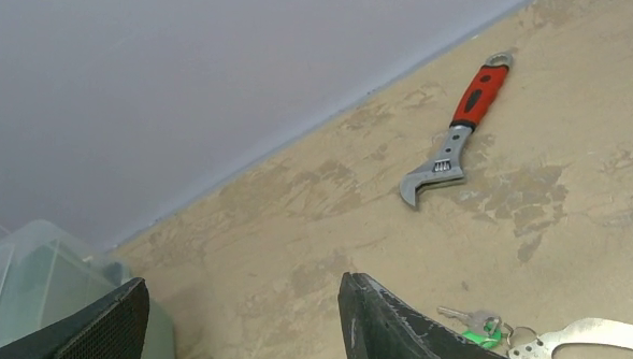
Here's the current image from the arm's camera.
is the camera less than 8.6 inches away from the point at column 585, row 219
(Y/N) -> N
Which one's further back, the point at column 331, row 33 or the point at column 541, row 194? -> The point at column 331, row 33
How much distance separates the camera from the point at column 628, row 3 (inches)? -> Around 23.6 inches
The point at column 244, row 227 is it farther from camera than the point at column 599, row 267? (Y/N) -> Y
What is the distance between the camera and the point at column 464, row 328 (inches)? -> Around 15.9 inches
What's the distance between the point at column 464, row 328 and the point at column 599, row 267 (inches)? -> Around 4.7 inches
